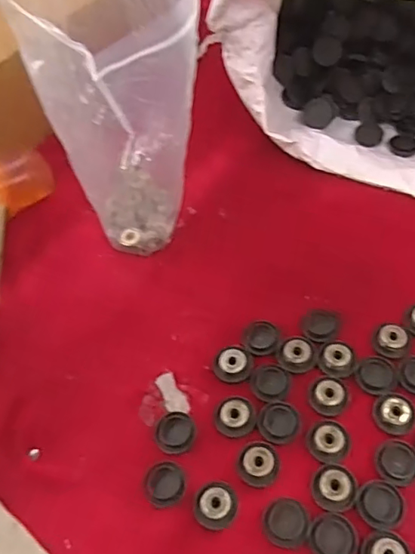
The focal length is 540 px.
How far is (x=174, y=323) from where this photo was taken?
0.501m

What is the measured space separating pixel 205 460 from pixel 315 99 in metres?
0.411

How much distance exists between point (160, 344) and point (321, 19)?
1.401 ft

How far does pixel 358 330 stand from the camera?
47.0 centimetres

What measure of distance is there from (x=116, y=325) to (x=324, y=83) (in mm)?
364

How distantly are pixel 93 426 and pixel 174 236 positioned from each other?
205 mm

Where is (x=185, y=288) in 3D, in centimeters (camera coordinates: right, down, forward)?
(-2.1, 1.1, 52.4)

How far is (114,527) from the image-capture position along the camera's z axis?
15.83 inches

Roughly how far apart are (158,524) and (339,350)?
197 millimetres

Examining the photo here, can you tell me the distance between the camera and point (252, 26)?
545mm

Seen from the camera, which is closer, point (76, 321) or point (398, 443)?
point (398, 443)

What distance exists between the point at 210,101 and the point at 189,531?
430mm

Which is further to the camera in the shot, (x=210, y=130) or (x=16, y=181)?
(x=210, y=130)

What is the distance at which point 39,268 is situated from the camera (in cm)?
52.7

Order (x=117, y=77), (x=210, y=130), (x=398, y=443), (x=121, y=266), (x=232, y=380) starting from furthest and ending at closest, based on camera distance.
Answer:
(x=210, y=130)
(x=121, y=266)
(x=232, y=380)
(x=398, y=443)
(x=117, y=77)

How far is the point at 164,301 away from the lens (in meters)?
0.516

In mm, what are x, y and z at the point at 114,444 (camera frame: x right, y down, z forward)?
(-74, 133, 436)

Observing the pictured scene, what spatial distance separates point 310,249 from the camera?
54.2 cm

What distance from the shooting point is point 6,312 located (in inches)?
19.33

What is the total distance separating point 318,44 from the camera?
2.051 feet

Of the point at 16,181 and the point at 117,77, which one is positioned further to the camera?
the point at 16,181

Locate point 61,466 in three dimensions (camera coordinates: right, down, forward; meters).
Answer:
(-0.114, 0.149, 0.431)

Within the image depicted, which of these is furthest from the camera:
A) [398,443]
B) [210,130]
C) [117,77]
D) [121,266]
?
[210,130]
